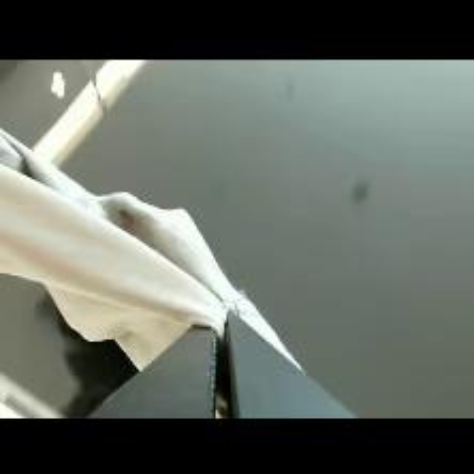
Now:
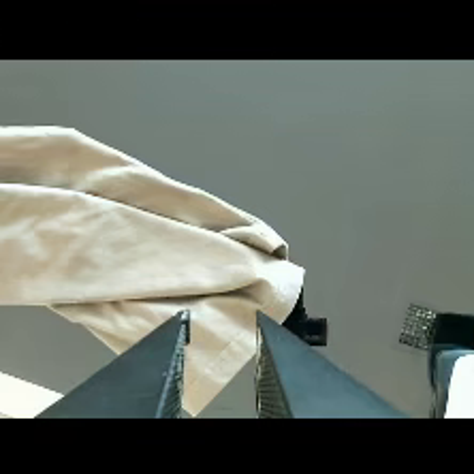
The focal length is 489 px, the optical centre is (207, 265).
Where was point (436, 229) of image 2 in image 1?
out of view
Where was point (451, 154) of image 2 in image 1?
out of view
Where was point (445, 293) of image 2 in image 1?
out of view
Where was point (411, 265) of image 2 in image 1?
out of view
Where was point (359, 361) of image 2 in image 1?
out of view
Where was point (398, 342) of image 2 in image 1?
out of view
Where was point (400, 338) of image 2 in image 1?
out of view
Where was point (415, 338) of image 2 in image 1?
out of view
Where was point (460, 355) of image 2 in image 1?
out of view
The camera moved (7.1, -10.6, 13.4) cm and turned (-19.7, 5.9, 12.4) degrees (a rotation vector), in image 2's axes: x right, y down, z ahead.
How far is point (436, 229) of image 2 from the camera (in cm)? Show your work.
Match in image 1: out of view, so can't triangulate
Depth by eye: about 42.5 cm
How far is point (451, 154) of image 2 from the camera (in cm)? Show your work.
Match in image 1: out of view, so can't triangulate
Depth by eye: about 42.7 cm
